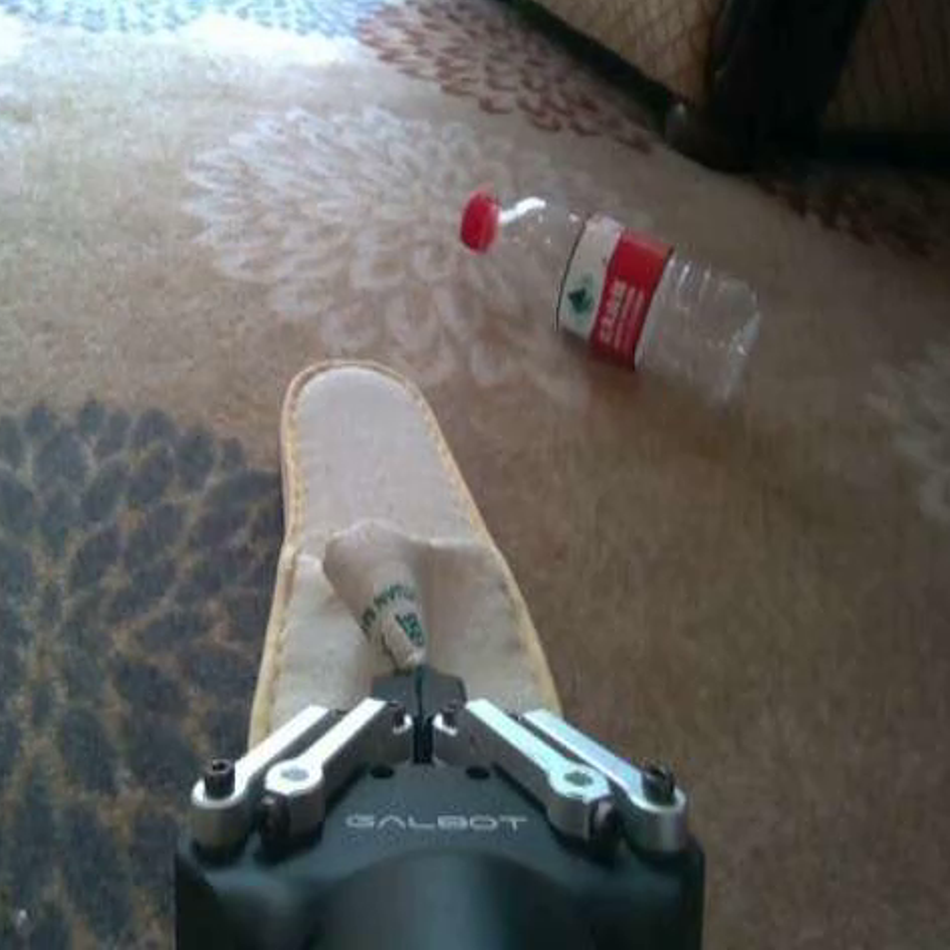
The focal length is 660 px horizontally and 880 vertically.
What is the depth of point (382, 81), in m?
0.788
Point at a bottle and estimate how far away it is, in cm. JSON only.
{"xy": [657, 312], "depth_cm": 40.1}
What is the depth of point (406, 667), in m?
0.210
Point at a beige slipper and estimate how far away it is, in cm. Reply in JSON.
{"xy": [376, 483], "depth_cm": 30.0}
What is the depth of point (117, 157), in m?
0.537
